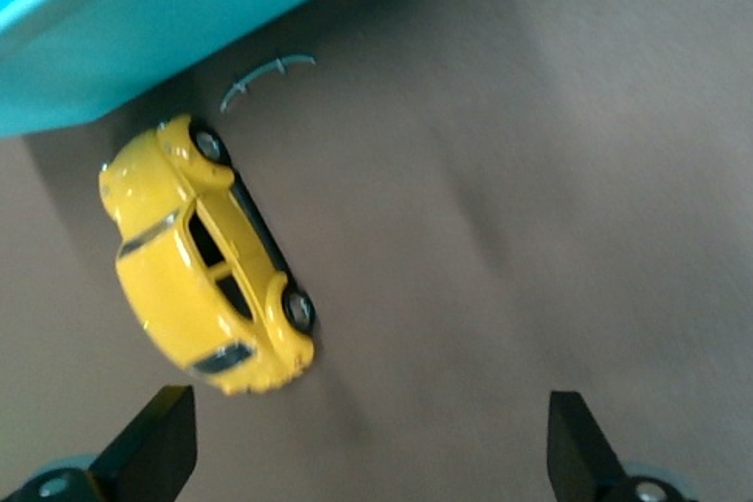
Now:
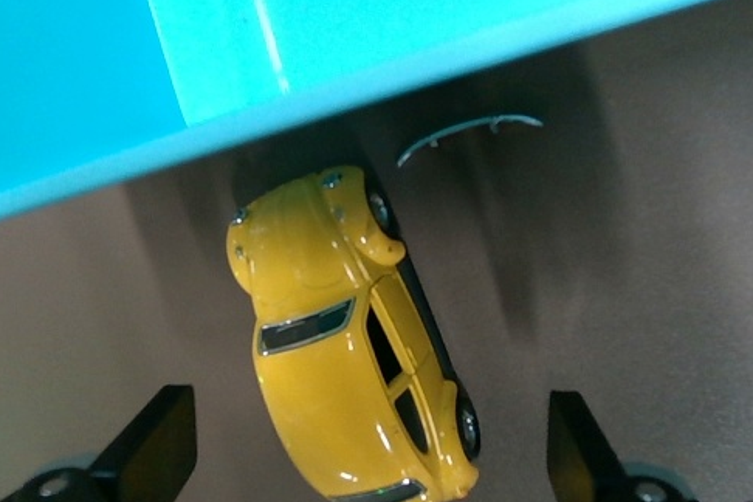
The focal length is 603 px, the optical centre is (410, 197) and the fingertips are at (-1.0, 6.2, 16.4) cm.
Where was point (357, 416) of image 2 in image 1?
[187, 293]
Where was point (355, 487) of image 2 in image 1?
[198, 351]
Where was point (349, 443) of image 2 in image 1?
[186, 317]
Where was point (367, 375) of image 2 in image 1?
[190, 261]
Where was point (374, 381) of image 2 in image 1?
[195, 265]
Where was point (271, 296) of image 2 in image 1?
[127, 218]
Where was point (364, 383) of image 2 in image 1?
[188, 268]
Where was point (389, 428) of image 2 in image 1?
[212, 300]
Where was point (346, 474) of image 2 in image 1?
[190, 342]
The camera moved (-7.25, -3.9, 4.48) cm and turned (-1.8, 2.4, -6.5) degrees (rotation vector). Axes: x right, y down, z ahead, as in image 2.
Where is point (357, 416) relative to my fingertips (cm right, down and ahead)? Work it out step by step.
Match in image 1: (187, 293)
Lens distortion: small
Without the rotation = (187, 293) rotated by (1.8, -2.4, 6.5) degrees = (150, 248)
Parallax in x = 150 - 357 = -207 px
Pixels from centre = 150 - 410 = -260 px
Depth = (focal length × move right - pixels from centre × move ahead) / parallax = (603 × (-7.25) - (-260) × 4.48) / (-207) = (-4371.75 - (-1164.8)) / (-207) = -3206.95 / (-207) = 15.5 cm
Right of the camera = (x - centre x) × depth / focal length = (357 - 410) × 15.5 / 603 = -1.4 cm
Down from the camera = (y - centre y) × depth / focal length = (416 - 197) × 15.5 / 603 = 5.6 cm
Offset = (right, down, depth) - fingertips = (-1.4, 5.6, 15.5) - (-1.0, 6.2, 16.4) = (-0.4, -0.6, -0.9) cm
Between the fingers? yes
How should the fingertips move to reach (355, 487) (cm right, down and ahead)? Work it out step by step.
Match in image 1: (198, 351)
Lens distortion: small
Without the rotation = (198, 351) rotated by (1.8, -2.4, 6.5) degrees = (156, 307)
Parallax in x = 156 - 355 = -199 px
Pixels from centre = 156 - 410 = -254 px
Depth = (focal length × move right - pixels from centre × move ahead) / parallax = (603 × (-7.25) - (-254) × 4.48) / (-199) = (-4371.75 - (-1137.92)) / (-199) = -3233.83 / (-199) = 16.3 cm
Right of the camera = (x - centre x) × depth / focal length = (355 - 410) × 16.3 / 603 = -1.5 cm
Down from the camera = (y - centre y) × depth / focal length = (487 - 197) × 16.3 / 603 = 7.8 cm
Offset = (right, down, depth) - fingertips = (-1.5, 7.8, 16.3) - (-1.0, 6.2, 16.4) = (-0.5, 1.6, -0.1) cm
Between the fingers? maybe
